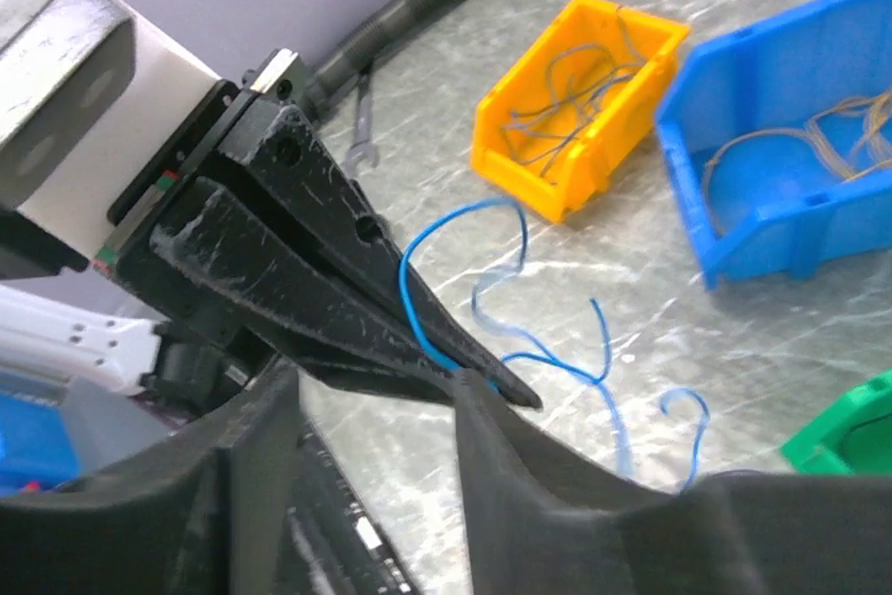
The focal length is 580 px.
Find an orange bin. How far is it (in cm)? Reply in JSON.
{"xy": [620, 31], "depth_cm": 51.1}
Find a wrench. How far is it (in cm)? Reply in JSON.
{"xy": [360, 154], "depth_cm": 70.6}
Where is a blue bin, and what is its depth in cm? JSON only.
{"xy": [780, 220], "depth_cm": 34.6}
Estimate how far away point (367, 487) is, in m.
0.538
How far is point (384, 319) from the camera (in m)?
0.171
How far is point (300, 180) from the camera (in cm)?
15.4
